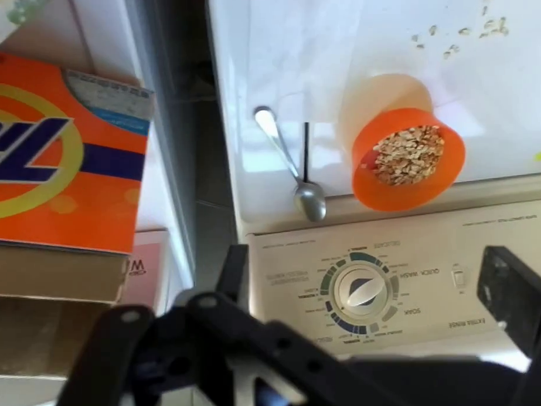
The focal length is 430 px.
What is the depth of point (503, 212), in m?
0.55
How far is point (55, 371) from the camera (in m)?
0.30
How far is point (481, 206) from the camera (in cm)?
55.4
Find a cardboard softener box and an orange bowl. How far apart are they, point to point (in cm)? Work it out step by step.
Cardboard softener box: at (24, 145), depth ≈ 29.2 cm
Orange bowl: at (384, 197), depth ≈ 49.0 cm
Gap across the image ≈ 29.3 cm
Depth gap = 49.0 − 29.2 = 19.8 cm
Straight-line distance = √(gap across the image² + depth gap²) = √(29.3² + 19.8²) = 35.4 cm
